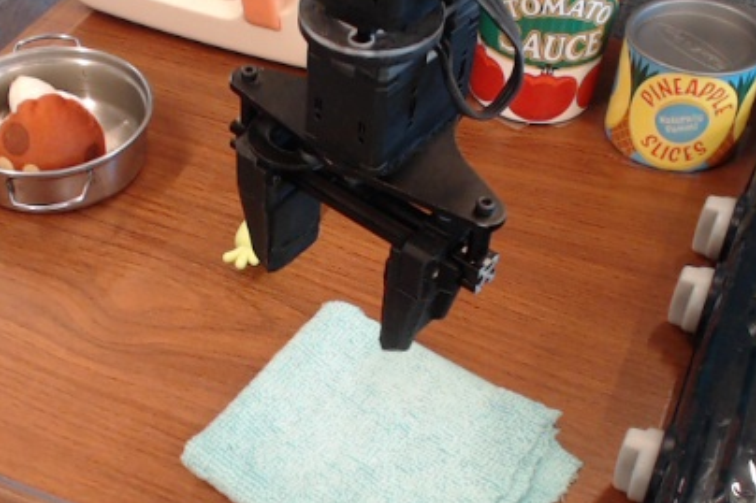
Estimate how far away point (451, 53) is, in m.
0.326
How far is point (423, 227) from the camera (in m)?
0.335
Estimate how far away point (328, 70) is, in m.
0.315
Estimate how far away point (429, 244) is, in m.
0.331
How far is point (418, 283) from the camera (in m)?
0.336
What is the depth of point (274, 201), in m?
0.371
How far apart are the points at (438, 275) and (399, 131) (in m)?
0.044
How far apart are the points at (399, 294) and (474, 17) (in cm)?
8.4
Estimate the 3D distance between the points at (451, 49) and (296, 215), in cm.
8.9
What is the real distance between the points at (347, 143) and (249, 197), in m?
0.055
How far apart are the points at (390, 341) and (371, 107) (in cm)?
8.5
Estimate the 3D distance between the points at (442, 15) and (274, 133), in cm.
7.5
